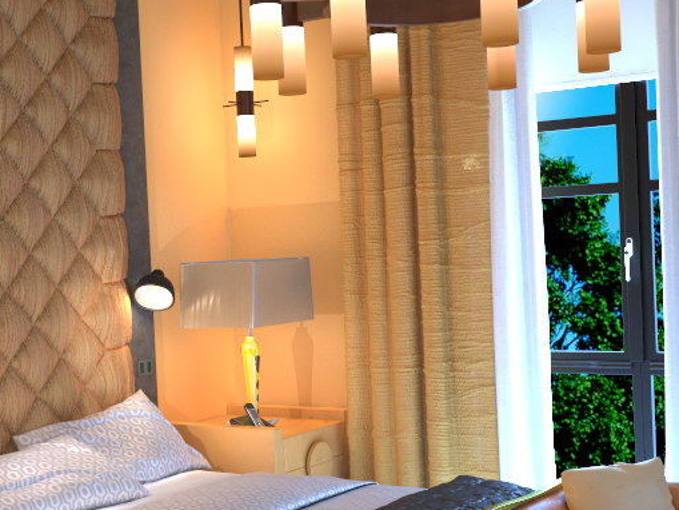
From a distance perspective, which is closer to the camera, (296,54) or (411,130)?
(296,54)

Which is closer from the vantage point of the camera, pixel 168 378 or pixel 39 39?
pixel 39 39

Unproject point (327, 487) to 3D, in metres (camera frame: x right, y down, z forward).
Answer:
(-0.05, 0.87, 4.41)

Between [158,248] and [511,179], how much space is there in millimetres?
1677

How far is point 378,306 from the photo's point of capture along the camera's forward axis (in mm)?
5406

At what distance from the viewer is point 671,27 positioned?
484 cm

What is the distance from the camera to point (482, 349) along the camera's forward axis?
5.24 m

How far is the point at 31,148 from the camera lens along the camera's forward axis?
4.75m

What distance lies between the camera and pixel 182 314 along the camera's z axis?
538cm

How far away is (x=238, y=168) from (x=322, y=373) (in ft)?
3.71

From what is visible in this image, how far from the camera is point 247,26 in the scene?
5.99m

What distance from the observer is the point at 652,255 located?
5.26 metres

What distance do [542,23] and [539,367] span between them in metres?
1.55

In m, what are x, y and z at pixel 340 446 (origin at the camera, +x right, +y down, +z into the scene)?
(0.00, 0.91, 5.63)

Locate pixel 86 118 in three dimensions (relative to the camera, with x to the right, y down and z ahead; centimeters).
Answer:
(-110, -59, 506)

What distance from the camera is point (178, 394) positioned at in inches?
223

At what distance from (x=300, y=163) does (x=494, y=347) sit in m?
1.37

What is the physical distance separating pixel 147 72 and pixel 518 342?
6.96 feet

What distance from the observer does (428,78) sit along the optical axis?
5269mm

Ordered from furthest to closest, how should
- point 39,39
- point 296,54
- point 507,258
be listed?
point 507,258 > point 39,39 > point 296,54

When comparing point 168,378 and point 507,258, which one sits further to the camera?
point 168,378

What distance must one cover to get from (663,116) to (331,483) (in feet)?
6.47

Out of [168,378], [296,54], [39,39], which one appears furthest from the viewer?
[168,378]
